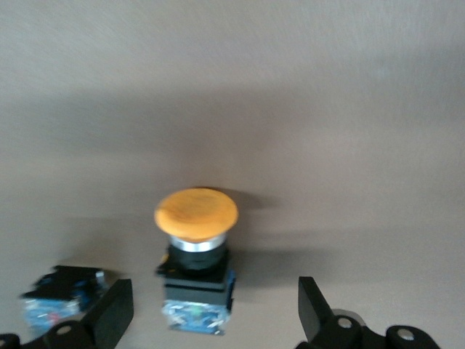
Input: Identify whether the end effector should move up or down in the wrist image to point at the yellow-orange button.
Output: Up.
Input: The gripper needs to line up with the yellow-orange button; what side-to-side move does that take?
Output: Left by 8 mm.
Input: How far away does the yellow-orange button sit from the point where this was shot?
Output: Roughly 130 mm.
